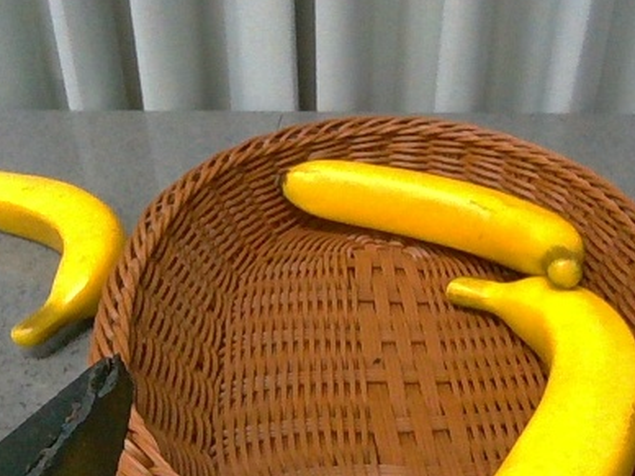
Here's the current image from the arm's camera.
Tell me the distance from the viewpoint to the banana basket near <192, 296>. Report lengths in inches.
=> 12.7 in
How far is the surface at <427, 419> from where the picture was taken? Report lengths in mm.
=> 280 mm
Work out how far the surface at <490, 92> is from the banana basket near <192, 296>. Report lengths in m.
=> 0.442 m
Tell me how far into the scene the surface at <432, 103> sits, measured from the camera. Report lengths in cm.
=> 65.5 cm
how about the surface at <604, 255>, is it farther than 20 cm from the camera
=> yes
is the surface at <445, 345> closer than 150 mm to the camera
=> no
